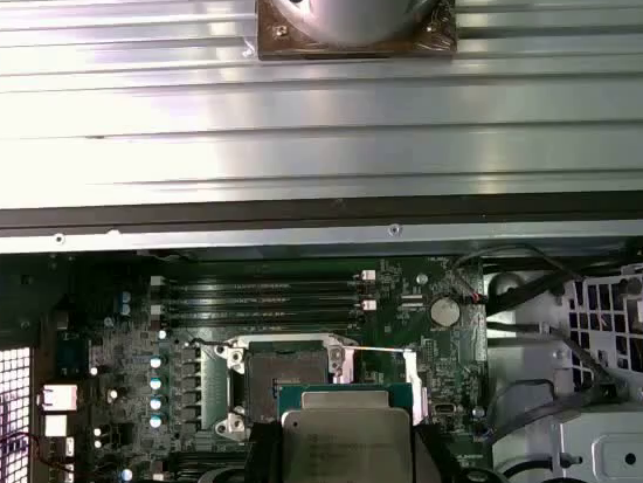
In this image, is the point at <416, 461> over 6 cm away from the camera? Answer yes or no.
yes
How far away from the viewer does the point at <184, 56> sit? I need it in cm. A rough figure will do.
39
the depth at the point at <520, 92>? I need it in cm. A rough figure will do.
37
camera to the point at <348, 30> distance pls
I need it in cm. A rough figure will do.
35
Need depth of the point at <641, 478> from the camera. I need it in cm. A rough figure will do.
24
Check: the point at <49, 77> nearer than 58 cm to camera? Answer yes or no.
yes
